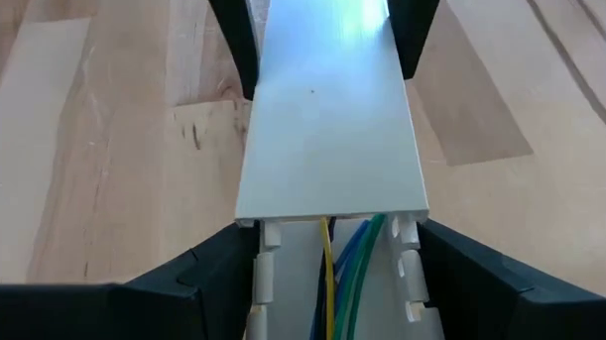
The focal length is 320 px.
**Question:** What is the distance between the spot at pixel [469, 93] and the spot at pixel [116, 190], measured point to point, in cm? Use a full sentence.
**Answer:** The distance separating the spot at pixel [469, 93] and the spot at pixel [116, 190] is roughly 18.1 cm.

**Question:** Estimate how far from the lens the spot at pixel [556, 66] is. (in cm) Use a full sentence.
**Answer:** The camera sees the spot at pixel [556, 66] at a depth of 17.8 cm.

**Question:** Give me the range from the camera to the spot at pixel [469, 93]. (in cm) Use a full sentence.
**Answer:** Relative to the camera, the spot at pixel [469, 93] sits at a depth of 16.9 cm.

**Question:** Based on this photo, what's the distance between the spot at pixel [157, 172] and the spot at pixel [556, 66], in cm? Use a full sentence.
**Answer:** The 3D distance between the spot at pixel [157, 172] and the spot at pixel [556, 66] comes to 22.0 cm.

